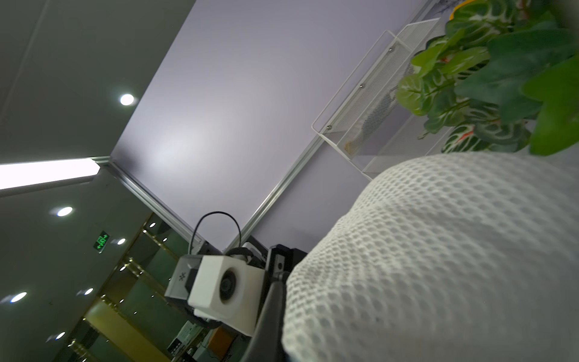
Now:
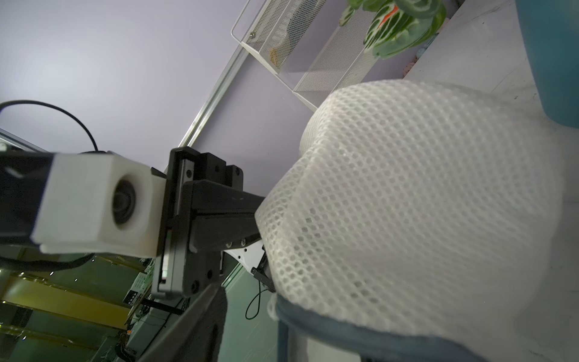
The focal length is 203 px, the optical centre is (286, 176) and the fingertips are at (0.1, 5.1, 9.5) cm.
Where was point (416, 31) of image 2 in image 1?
[499, 150]
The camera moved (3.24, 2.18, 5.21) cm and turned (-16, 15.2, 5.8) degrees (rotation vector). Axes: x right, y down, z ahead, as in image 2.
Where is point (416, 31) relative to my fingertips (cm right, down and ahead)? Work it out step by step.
Same point in image 1: (499, 150)
Lens distortion: small, but non-square pixels can throw off triangulation
Depth ≈ 19.7 cm
Right of the camera ≈ 12.6 cm
Down from the camera ≈ -13.2 cm
From the fingertips = (right, down, depth) − fingertips = (12.6, -13.2, 19.7) − (0.1, 5.1, 9.5) = (12.5, -18.3, 10.2) cm
If I closed now, would that point be between the fingertips? no
